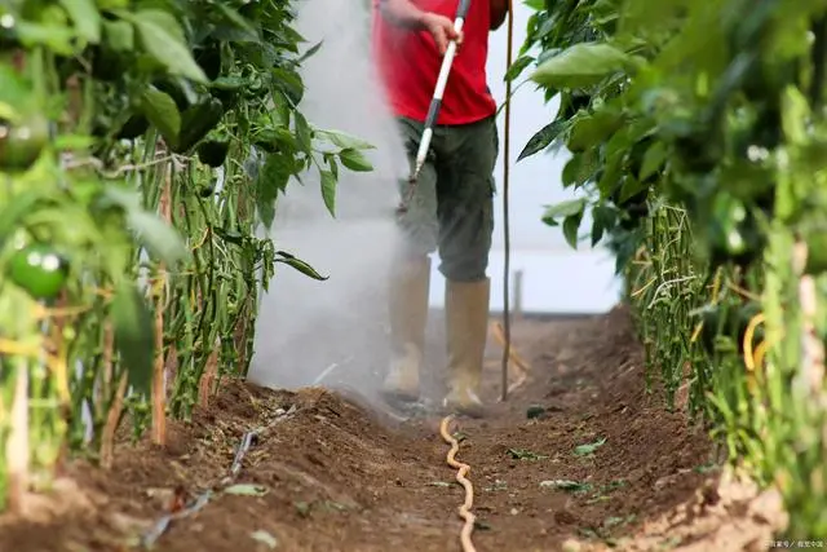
[request] What is the real-world size of the green leaf near (133, 335) at its longest?
[reply] 0.16 m
[request] How far should the jaws open to grab the green leaf near (133, 335)?
[reply] 0.06 m
[request] What's the green round fruit near (39, 270)'s width?
[reply] 0.08 m
[request] Sanity check: how long is the fallen leaf on soil near (566, 485) really?
[reply] 0.10 m
[request] Estimate how far from the lens the fallen leaf on soil near (566, 485) is.
[reply] 3.61 m
